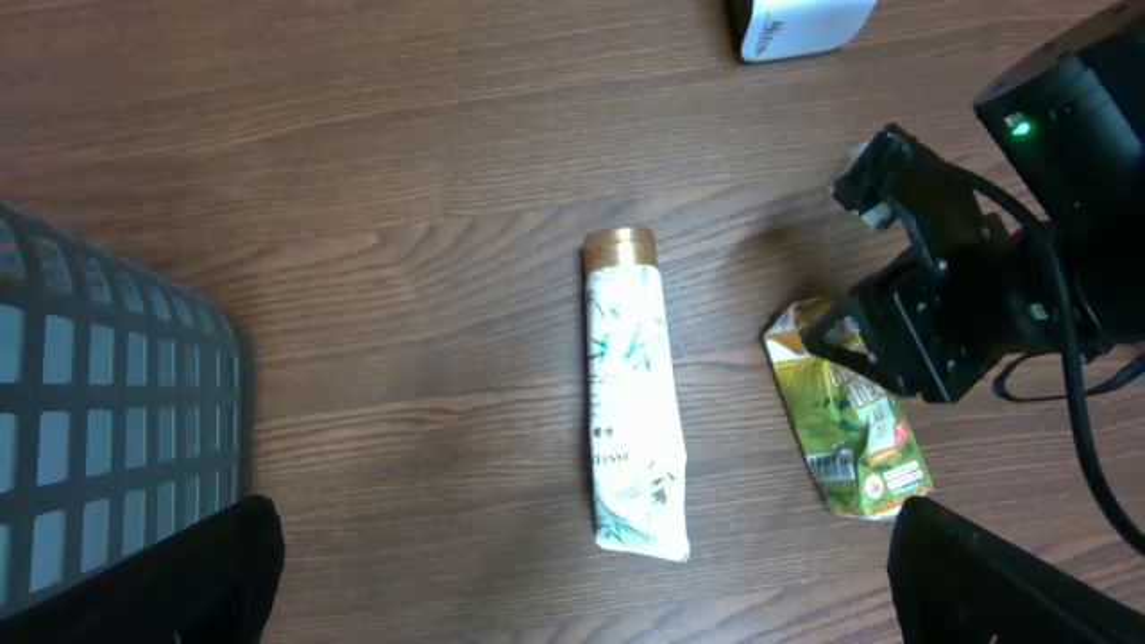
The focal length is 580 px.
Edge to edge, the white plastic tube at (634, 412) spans 5.3 cm.
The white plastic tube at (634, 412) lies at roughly 35.6 cm from the camera.
